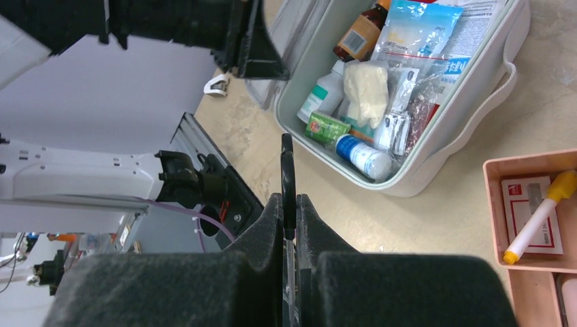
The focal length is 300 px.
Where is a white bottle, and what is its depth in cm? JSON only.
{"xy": [327, 93], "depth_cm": 41.5}
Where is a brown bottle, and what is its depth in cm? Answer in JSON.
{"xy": [357, 42], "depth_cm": 39.5}
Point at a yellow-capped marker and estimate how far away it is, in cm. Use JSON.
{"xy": [561, 189], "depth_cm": 25.1}
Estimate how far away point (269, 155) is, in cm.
54.7
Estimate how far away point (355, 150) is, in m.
0.346
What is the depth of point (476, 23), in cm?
29.7
